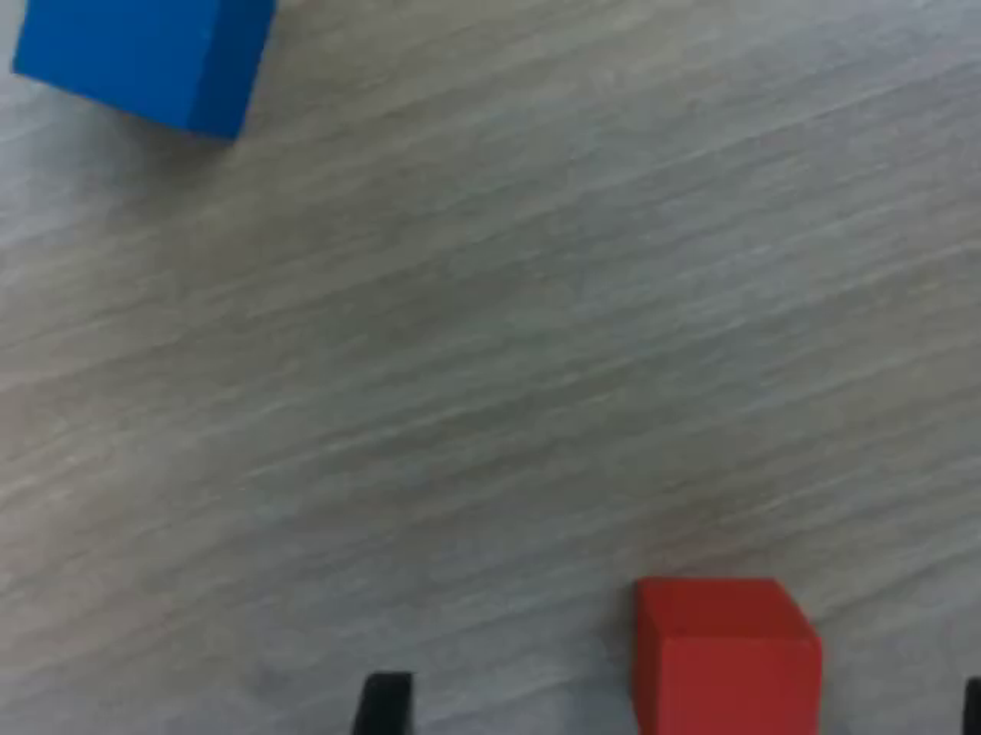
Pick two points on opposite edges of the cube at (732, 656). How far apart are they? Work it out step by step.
Physical size ≈ 3.1 cm
Opposite edges: (636, 656), (820, 656)
Size in pixels = 820 - 636 = 184 px
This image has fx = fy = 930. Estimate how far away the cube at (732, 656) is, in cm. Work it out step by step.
Depth = focal length · physical size / size in pixels = 930 · 3.1 / 184 = 15.7 cm
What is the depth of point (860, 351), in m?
0.164
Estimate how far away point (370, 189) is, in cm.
15.8
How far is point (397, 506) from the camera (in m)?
0.168
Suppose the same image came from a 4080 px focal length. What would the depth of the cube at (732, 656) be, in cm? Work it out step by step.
Depth = focal length · physical size / size in pixels = 4080 · 3.1 / 184 = 68.7 cm
